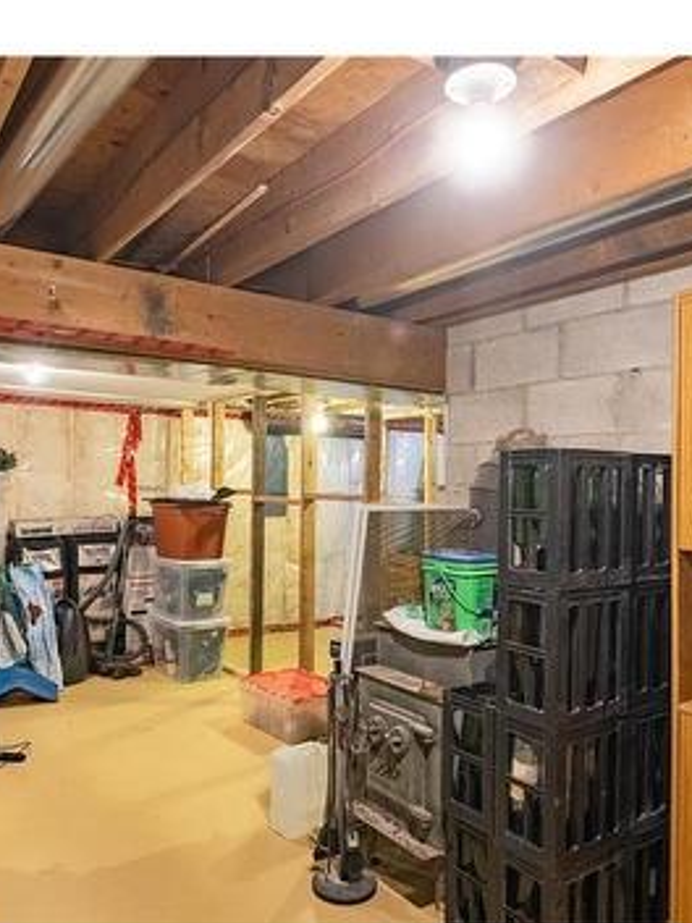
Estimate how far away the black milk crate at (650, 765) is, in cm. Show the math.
Edge pixels: (649, 711), (649, 819)
True size: about 33.3 cm
Size in pixels = 819 - 711 = 108 px
Focal length: about 690 px
Depth = focal length * true size / size in pixels = 690 * 33.3 / 108 = 212.7 cm
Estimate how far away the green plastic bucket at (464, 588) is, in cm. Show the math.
Edge pixels: (459, 549), (459, 631)
True size: about 28.0 cm
Size in pixels = 631 - 549 = 82 px
Depth = focal length * true size / size in pixels = 690 * 28.0 / 82 = 235.6 cm
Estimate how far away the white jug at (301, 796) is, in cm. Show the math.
Edge pixels: (301, 743), (296, 840)
True size: about 39.3 cm
Size in pixels = sqrt((301 - 296)^2 + (840 - 743)^2) = 97 px
Depth = focal length * true size / size in pixels = 690 * 39.3 / 97 = 279.6 cm
